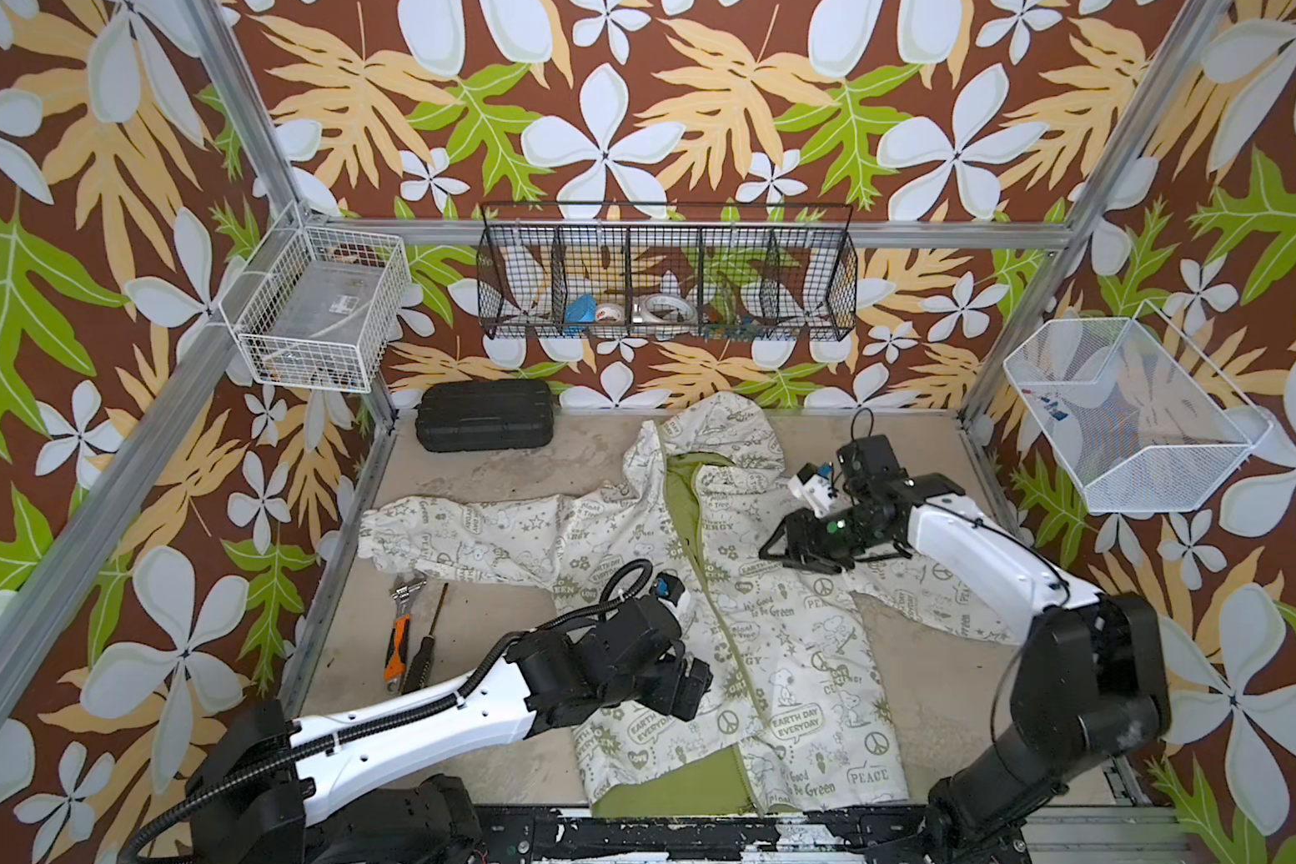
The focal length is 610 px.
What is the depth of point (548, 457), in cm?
116.5
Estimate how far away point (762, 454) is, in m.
1.121
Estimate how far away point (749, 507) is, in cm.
107.2
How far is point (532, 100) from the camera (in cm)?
82.0
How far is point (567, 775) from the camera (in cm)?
81.5
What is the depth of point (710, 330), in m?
0.957
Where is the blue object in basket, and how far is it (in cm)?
(585, 309), 94.4 cm
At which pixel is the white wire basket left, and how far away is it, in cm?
(323, 309), 87.3 cm
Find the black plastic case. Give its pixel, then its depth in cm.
(452, 415), 116.1 cm
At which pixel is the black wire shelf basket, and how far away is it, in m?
(579, 269), 0.977 m
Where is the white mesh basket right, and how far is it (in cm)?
(1142, 421), 83.0 cm
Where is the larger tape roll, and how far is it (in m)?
(665, 308), 1.002 m
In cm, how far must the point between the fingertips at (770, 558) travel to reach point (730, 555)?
15.6
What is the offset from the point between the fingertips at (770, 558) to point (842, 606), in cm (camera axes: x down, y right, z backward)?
8.6, 12.8, -7.7
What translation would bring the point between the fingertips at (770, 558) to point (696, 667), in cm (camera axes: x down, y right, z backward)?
10.0, -11.9, 17.9
